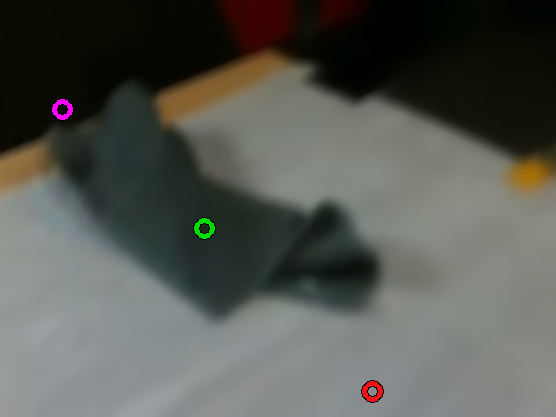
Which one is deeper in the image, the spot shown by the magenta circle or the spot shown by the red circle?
the spot shown by the magenta circle
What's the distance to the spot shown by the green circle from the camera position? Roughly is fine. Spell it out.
sixty-eight centimetres
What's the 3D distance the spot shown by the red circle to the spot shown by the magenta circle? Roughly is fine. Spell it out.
forty-three centimetres
